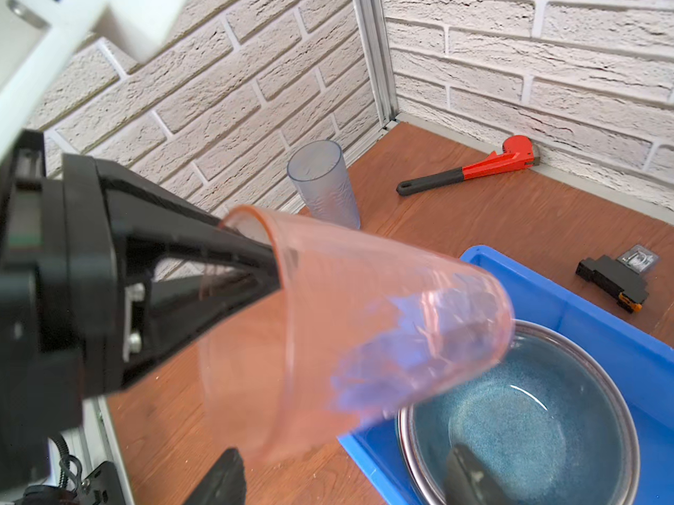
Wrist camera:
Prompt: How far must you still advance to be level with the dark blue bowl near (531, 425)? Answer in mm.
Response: ~142 mm

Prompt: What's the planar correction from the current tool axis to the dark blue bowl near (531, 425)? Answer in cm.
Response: right: 15.9 cm / down: 15.8 cm

